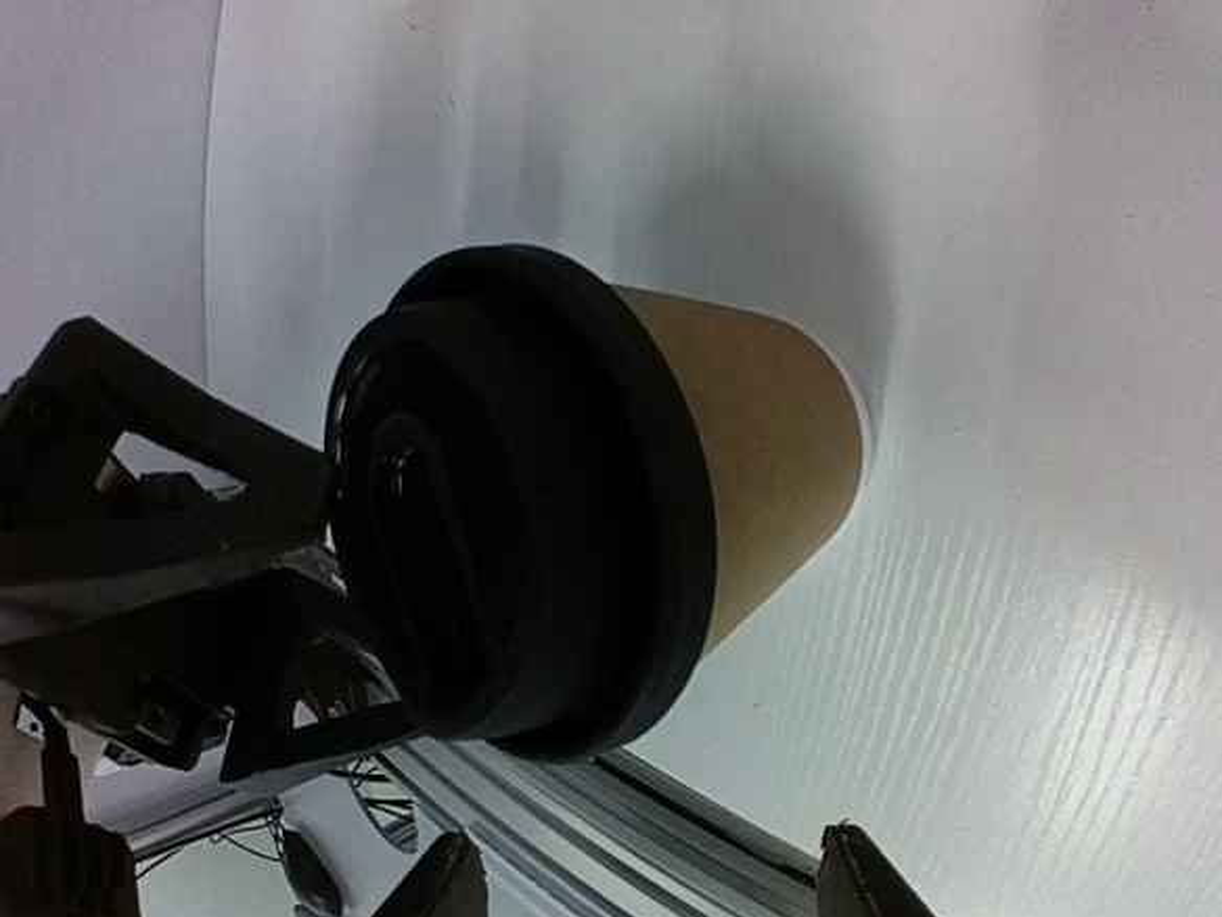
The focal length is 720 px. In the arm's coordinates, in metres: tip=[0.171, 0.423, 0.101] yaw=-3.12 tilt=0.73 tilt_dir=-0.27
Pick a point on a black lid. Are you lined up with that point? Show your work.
Black lid: pixel (524, 518)
Where the gripper would land, going straight down: (923, 622)
Offset right in the image ≈ -0.017 m
Offset up in the image ≈ 0.050 m
Image right, in the arm's axes = (cos(yaw), sin(yaw)) = (cos(-3.12), sin(-3.12)) = (-1.000, -0.022)
Image up, in the arm's axes = (-sin(yaw), cos(yaw)) = (0.022, -1.000)
Move = offset right · image right + offset up · image up = -0.017 · (-1.000, -0.022) + 0.050 · (0.022, -1.000) = (0.018, -0.050) m
New position = tip + move = (0.171, 0.423) + (0.018, -0.050) = (0.189, 0.373) m
Length of the move = √(0.018² + (-0.050)²) = 0.053 m
Lined up (within 0.02 m)? 0.053 ≥ 0.02, so no
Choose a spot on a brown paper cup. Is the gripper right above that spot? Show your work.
Brown paper cup: pixel (768, 398)
Where the gripper would land, going straight down: (923, 622)
Offset right in the image ≈ -0.016 m
Offset up in the image ≈ 0.059 m
Image right, in the arm's axes = (cos(yaw), sin(yaw)) = (cos(-3.12), sin(-3.12)) = (-1.000, -0.022)
Image up, in the arm's axes = (-sin(yaw), cos(yaw)) = (0.022, -1.000)
Move = offset right · image right + offset up · image up = -0.016 · (-1.000, -0.022) + 0.059 · (0.022, -1.000) = (0.017, -0.059) m
New position = tip + move = (0.171, 0.423) + (0.017, -0.059) = (0.188, 0.364) m
Length of the move = √(0.017² + (-0.059)²) = 0.061 m
Lined up (within 0.02 m)? 0.061 ≥ 0.02, so no
